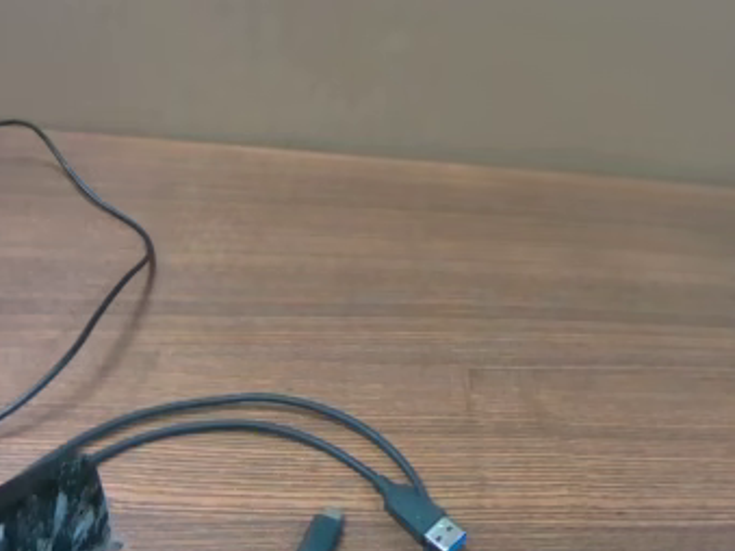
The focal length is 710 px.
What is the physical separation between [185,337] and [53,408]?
7.4cm

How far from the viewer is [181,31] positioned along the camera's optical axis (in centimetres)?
57.6

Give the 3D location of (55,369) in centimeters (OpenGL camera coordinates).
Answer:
(-14.6, -4.4, -35.2)

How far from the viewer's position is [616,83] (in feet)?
1.94

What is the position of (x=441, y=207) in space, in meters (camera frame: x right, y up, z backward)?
(0.058, 0.054, -0.546)

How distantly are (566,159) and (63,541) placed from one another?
60.0cm

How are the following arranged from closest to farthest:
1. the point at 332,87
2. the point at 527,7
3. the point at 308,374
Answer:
the point at 308,374, the point at 527,7, the point at 332,87

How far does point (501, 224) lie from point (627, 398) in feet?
0.64

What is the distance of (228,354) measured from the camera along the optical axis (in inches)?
15.20

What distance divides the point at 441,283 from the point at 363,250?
0.06m

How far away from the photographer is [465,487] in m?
0.32

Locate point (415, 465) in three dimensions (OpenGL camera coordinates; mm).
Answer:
(23, -87, -328)

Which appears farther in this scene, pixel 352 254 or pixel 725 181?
pixel 725 181

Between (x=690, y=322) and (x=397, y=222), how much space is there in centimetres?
21.6

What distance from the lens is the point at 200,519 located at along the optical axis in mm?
299

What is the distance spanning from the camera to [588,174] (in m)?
0.62

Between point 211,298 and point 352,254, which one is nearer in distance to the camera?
point 211,298

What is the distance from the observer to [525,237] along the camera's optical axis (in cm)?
51.6

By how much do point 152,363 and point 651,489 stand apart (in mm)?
255

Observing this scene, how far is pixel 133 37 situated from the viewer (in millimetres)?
580

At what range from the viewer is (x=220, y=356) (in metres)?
0.38

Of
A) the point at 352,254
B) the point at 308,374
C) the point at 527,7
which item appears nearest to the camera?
the point at 308,374

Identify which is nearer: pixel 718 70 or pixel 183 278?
pixel 183 278
